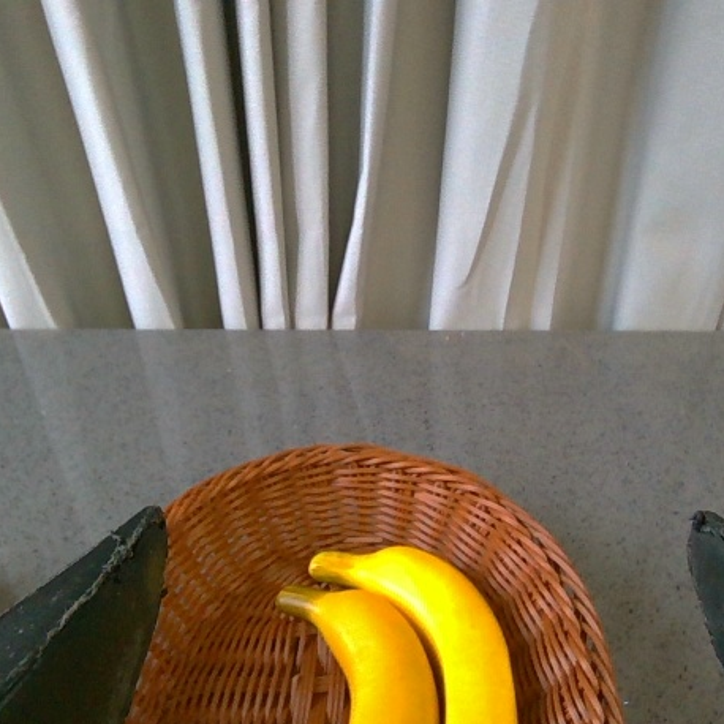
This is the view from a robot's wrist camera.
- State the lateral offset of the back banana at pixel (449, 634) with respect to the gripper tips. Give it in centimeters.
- 2.5 centimeters right
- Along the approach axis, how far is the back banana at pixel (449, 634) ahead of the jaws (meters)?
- Approx. 0.118 meters
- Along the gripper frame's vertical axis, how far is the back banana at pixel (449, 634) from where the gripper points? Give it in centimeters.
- 17.5 centimeters down
